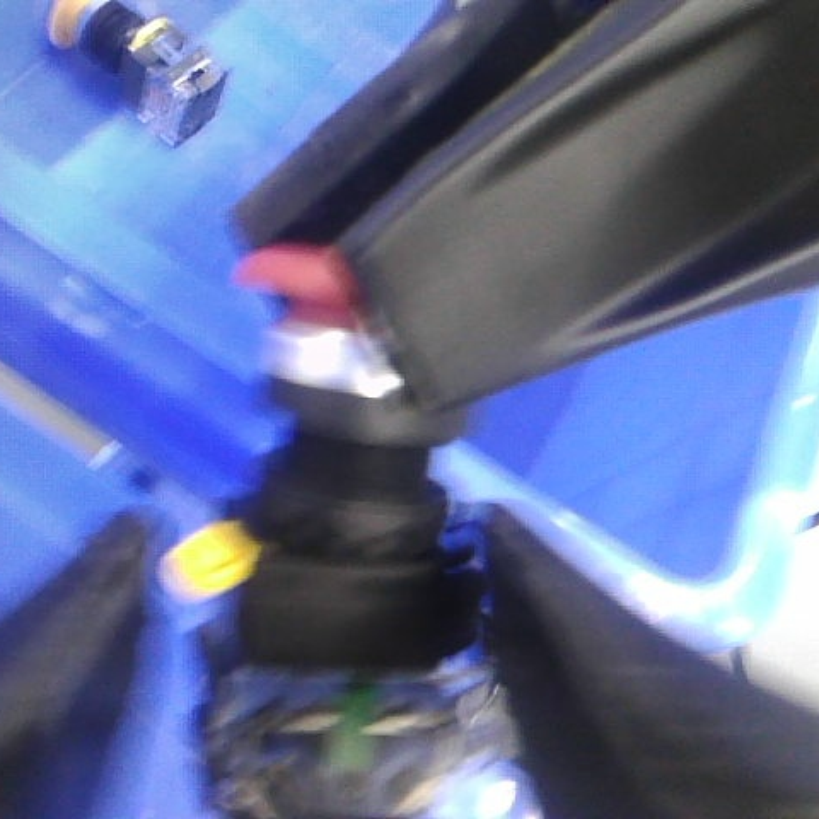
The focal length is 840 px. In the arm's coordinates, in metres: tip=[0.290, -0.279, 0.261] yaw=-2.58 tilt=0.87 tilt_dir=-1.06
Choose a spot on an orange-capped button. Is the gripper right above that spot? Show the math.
Orange-capped button: at (125, 34)
Going straight down, the gripper lands at: (301, 614)
Offset right in the image ≈ -0.069 m
Offset up in the image ≈ 0.284 m
Image right, in the arm's axes = (cos(yaw), sin(yaw)) = (cos(-2.58), sin(-2.58)) = (-0.846, -0.533)
Image up, in the arm's axes = (-sin(yaw), cos(yaw)) = (0.533, -0.846)
Move = offset right * image right + offset up * image up = -0.069 * (-0.846, -0.533) + 0.284 * (0.533, -0.846) = (0.210, -0.203) m
New position = tip + move = (0.290, -0.279) + (0.210, -0.203) = (0.500, -0.482) m
Distance to move = sqrt(0.210^2 + (-0.203)^2) = 0.292 m
Lined up (within 0.02 m)? 0.292 >= 0.02, so no
